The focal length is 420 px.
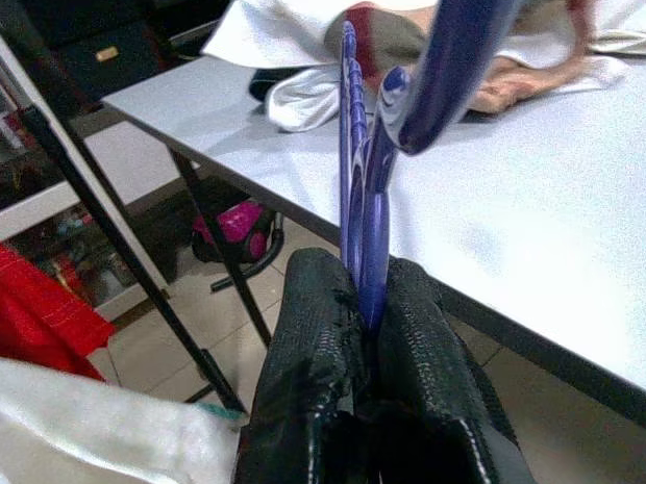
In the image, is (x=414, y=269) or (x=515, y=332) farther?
(x=515, y=332)

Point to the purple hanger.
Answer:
(362, 220)

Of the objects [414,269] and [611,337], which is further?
[611,337]

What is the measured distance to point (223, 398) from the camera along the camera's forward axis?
0.98m

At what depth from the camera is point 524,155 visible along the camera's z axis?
0.842 ft

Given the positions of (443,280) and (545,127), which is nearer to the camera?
(443,280)

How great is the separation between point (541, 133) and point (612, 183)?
0.07 meters

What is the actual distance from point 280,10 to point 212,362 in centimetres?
81.9

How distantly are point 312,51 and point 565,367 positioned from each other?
0.921 feet

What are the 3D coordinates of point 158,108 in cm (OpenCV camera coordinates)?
(-19.8, -16.0, 51.0)

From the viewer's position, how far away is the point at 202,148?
379mm

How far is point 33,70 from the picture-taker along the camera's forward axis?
100.0cm

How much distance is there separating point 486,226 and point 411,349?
171 millimetres

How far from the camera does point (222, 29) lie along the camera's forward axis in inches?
13.38

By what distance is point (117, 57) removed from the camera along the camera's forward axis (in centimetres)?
108.2

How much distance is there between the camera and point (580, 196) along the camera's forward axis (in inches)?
8.56

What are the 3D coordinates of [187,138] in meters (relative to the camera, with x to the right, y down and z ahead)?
(-0.131, -0.099, 0.408)

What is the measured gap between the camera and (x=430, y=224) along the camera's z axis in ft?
0.75
